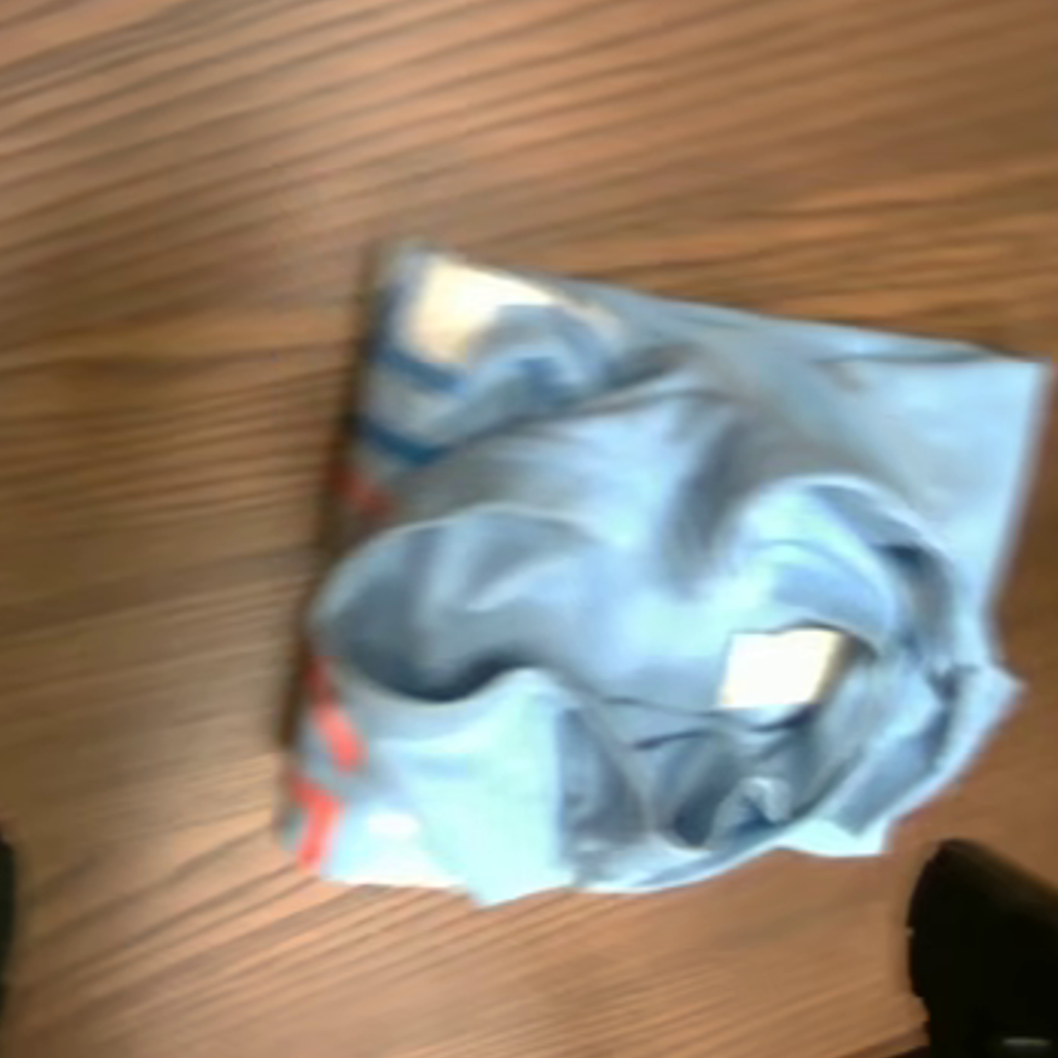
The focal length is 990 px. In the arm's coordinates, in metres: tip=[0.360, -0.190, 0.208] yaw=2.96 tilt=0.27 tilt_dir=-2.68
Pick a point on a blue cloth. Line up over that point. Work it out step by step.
Blue cloth: at (660, 477)
Spot straight below the gripper: (310, 428)
Gap right in the picture ≈ 0.089 m
Gap up in the picture ≈ -0.005 m
Picture right, in the arm's axes = (cos(yaw), sin(yaw)) = (cos(2.96), sin(2.96)) = (-0.984, 0.181)
Picture up, in the arm's axes = (-sin(yaw), cos(yaw)) = (-0.181, -0.984)
Move = gap right × picture right + gap up × picture up = 0.089 × (-0.984, 0.181) + (-0.005) × (-0.181, -0.984) = (-0.087, 0.021) m
Goal = tip + move = (0.360, -0.190) + (-0.087, 0.021) = (0.273, -0.169) m
Length of the move = √((-0.087)² + 0.021²) = 0.089 m
Lined up already (within 0.02 m)? 0.089 ≥ 0.02, so no
